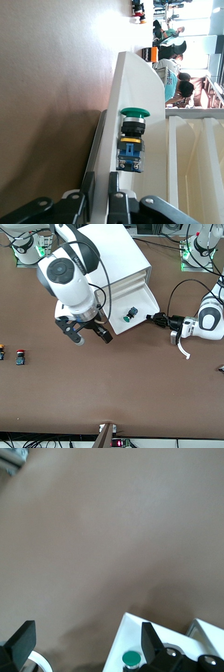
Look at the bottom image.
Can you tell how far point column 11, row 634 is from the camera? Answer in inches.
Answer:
about 21.4 in
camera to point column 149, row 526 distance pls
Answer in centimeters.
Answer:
about 41.8 cm
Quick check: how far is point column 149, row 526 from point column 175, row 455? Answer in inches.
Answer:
about 6.1 in
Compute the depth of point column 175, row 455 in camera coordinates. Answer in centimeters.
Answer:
about 38.3 cm
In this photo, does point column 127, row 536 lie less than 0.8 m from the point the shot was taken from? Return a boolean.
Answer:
true
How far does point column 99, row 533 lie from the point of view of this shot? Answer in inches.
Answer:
about 17.3 in
